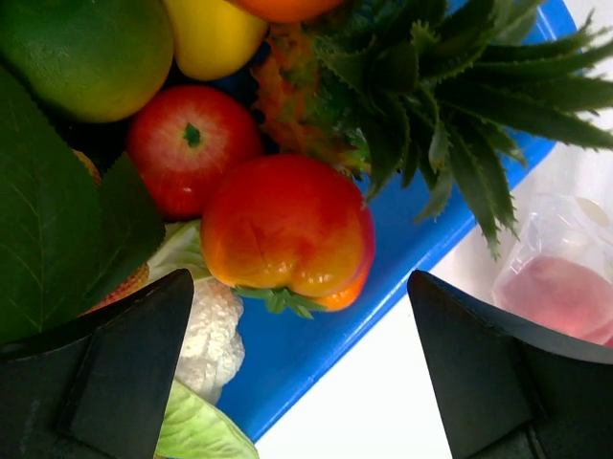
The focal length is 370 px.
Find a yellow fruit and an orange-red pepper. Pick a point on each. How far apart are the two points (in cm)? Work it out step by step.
Yellow fruit: at (213, 32), depth ≈ 17.3 cm
Orange-red pepper: at (285, 230), depth ≈ 14.7 cm
Gap in the image plane ≈ 10.0 cm
Depth gap = 17.3 - 14.7 = 2.6 cm
Total distance = √(gap in the image plane² + depth gap²) = √(10.0² + 2.6²) = 10.3 cm
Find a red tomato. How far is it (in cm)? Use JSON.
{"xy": [190, 143], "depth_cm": 18.7}
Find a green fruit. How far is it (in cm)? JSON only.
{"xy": [87, 53], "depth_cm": 14.7}
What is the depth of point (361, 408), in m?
0.375
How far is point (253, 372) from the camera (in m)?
0.206
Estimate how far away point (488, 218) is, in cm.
12.5
